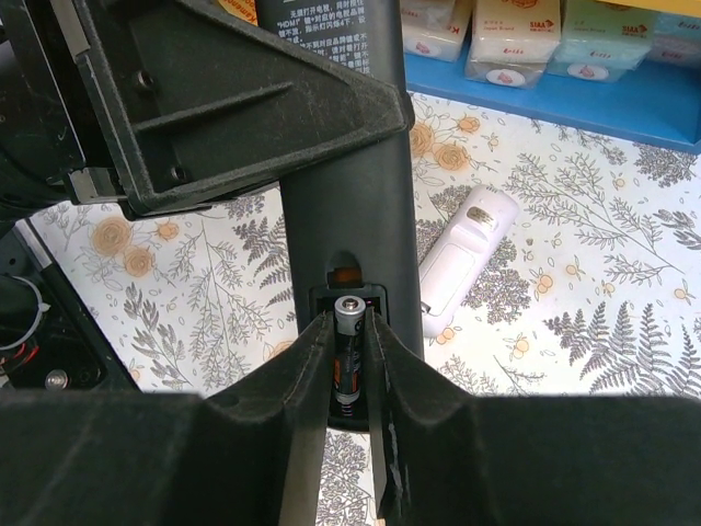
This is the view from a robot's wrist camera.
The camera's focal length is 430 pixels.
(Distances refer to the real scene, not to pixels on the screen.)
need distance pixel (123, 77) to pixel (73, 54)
around 17 mm

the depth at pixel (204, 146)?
around 137 mm

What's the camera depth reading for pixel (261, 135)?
around 134 mm

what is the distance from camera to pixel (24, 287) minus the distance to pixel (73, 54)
around 247 mm

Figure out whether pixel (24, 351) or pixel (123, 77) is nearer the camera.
pixel (123, 77)

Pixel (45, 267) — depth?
around 405 mm

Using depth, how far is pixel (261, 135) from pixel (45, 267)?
around 380 mm

